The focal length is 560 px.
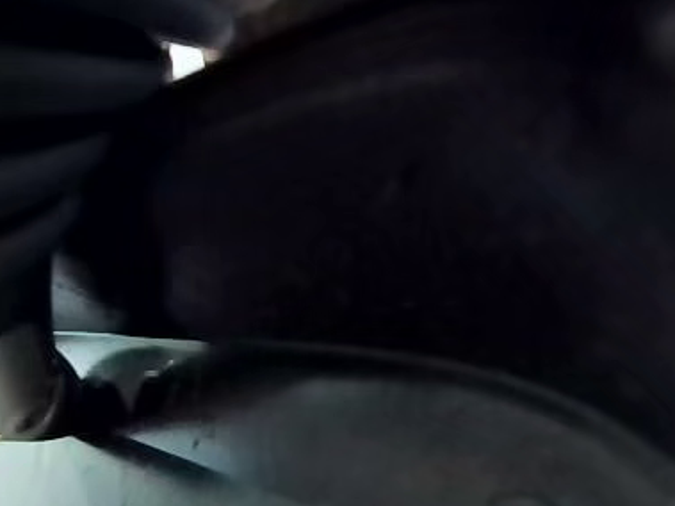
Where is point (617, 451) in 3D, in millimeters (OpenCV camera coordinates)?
(41, 30, 83)

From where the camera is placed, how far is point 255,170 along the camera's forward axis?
0.110 m

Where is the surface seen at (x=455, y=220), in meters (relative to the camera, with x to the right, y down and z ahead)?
(0.019, -0.005, 0.095)

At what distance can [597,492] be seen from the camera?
8.0 cm

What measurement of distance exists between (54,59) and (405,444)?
0.076 meters

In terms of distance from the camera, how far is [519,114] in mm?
89

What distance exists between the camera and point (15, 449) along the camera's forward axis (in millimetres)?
123

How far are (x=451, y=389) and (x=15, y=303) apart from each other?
0.074 metres

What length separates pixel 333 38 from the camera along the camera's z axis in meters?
0.097

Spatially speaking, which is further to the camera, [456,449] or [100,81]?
[456,449]

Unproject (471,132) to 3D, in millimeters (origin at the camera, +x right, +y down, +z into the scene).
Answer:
(21, -19, 91)

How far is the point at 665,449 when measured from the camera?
0.082 meters

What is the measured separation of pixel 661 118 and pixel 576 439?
0.158 feet

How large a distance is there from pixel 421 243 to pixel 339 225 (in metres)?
0.015

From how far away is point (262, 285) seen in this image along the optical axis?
11.0 cm

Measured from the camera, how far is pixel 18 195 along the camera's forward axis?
7.4cm

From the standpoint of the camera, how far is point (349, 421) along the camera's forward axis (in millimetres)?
102

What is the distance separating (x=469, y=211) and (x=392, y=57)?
28 millimetres

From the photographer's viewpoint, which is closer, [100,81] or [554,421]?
[100,81]

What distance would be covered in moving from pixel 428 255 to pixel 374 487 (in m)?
0.041
